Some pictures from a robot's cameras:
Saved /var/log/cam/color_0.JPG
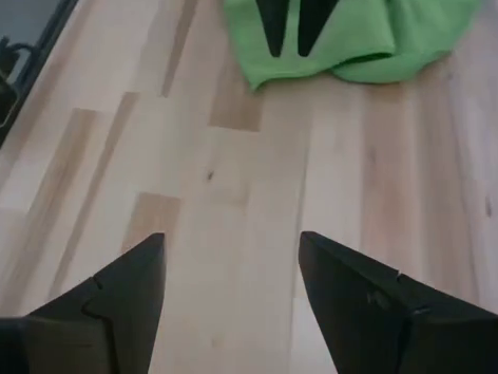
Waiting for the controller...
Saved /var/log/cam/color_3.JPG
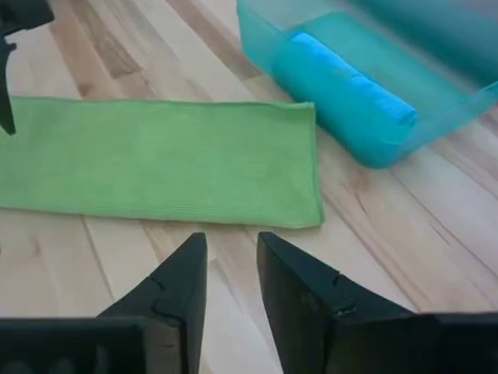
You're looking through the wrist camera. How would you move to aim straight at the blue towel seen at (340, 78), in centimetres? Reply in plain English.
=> Lining the jaws up with the blue towel seen at (340, 78) requires a translation of 12.7cm right and 3.7cm up.
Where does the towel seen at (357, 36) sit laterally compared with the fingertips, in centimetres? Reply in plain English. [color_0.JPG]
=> The arm's lateral step to align the jaws with the towel seen at (357, 36) is 13.2cm right.
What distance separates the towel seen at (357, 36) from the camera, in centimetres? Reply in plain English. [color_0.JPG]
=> The towel seen at (357, 36) sits 30.8cm from the camera.
